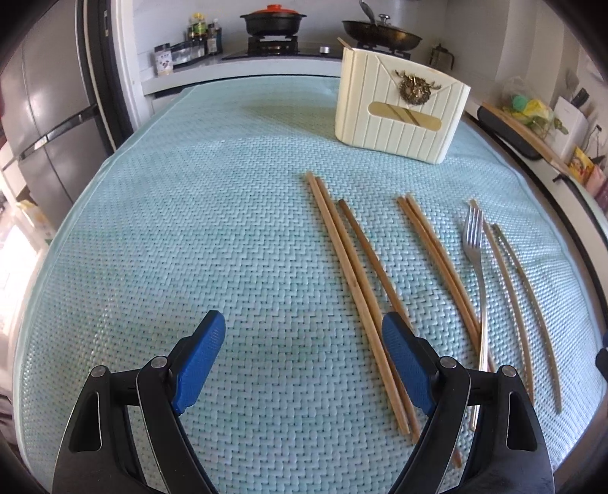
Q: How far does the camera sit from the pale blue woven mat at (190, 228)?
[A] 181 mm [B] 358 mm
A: [A] 181 mm
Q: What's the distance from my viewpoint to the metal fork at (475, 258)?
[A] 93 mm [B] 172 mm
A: [B] 172 mm
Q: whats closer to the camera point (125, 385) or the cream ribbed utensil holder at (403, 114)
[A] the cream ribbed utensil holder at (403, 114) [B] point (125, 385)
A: [B] point (125, 385)
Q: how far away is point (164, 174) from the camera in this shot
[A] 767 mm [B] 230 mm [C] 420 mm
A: [B] 230 mm
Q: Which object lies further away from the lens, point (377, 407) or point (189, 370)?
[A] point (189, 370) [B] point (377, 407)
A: [B] point (377, 407)
